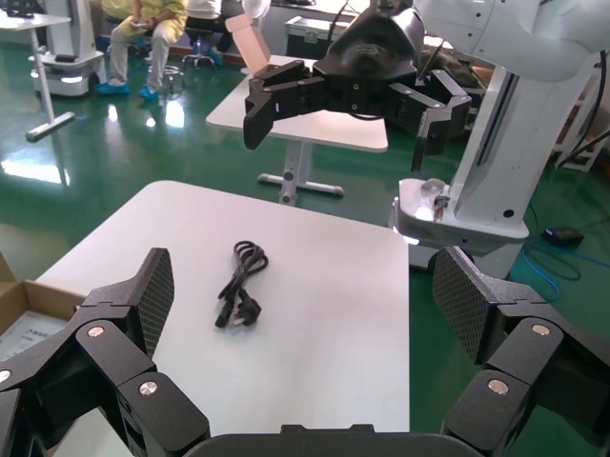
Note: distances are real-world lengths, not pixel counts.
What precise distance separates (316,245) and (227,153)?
239.0 cm

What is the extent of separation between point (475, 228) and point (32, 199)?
7.716 ft

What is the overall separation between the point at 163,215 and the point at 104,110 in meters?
3.220

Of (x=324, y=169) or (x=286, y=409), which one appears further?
(x=324, y=169)

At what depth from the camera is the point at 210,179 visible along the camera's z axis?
8.875ft

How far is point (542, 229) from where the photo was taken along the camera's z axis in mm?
2796

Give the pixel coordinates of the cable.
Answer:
(240, 284)

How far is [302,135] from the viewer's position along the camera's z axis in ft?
4.424

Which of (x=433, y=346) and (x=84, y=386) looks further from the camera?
(x=433, y=346)

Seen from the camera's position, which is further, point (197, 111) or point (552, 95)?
point (197, 111)

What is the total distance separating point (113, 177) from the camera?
2.570 m

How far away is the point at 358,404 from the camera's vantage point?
0.534m

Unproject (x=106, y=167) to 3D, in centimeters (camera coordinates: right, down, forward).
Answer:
(-132.6, -41.0, 266.9)

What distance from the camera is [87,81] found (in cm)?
365.6

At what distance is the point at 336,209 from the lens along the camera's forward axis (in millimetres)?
2619

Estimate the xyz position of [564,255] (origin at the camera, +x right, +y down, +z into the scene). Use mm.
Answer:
(1528, 162, 2555)

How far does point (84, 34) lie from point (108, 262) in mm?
3723

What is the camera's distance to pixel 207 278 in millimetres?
696
